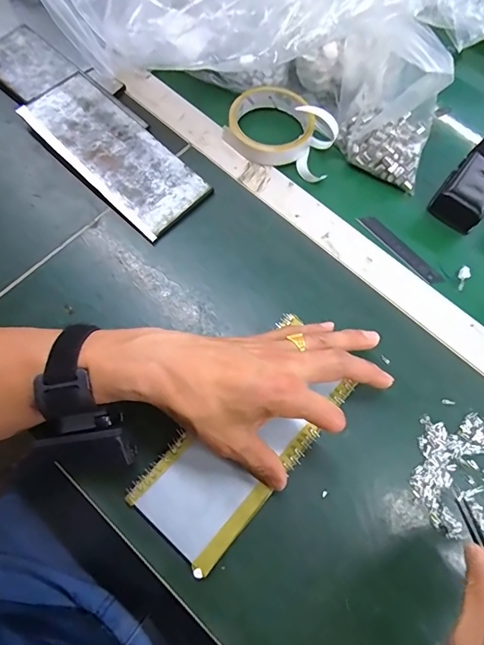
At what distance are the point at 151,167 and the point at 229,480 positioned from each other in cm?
30.5

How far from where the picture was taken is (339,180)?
436mm

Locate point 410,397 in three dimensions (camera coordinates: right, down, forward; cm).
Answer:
(14.6, 6.4, 35.7)

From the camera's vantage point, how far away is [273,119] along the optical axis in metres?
0.472

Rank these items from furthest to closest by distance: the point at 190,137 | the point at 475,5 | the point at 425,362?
the point at 190,137, the point at 425,362, the point at 475,5

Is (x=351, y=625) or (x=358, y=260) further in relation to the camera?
(x=358, y=260)

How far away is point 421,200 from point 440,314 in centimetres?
13.2

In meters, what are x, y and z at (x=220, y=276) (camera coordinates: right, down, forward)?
(-0.020, -0.043, 0.382)

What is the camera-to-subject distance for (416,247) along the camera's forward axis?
416 millimetres

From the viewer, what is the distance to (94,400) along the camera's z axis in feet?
0.900

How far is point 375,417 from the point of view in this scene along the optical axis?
0.349 meters

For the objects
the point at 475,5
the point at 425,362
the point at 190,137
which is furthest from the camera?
the point at 190,137

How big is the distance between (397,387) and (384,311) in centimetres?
7.5

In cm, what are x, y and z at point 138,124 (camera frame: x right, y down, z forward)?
(-10.9, -20.9, 42.4)

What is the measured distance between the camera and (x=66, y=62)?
44.9 cm

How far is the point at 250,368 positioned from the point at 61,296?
19.4 centimetres

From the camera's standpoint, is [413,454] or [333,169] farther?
[333,169]

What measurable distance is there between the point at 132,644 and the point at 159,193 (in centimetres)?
44.7

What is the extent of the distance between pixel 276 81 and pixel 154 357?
369mm

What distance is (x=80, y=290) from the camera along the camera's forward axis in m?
0.365

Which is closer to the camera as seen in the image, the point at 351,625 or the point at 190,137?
the point at 351,625

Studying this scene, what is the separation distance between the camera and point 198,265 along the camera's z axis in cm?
38.2

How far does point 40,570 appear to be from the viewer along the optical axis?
1.438 feet
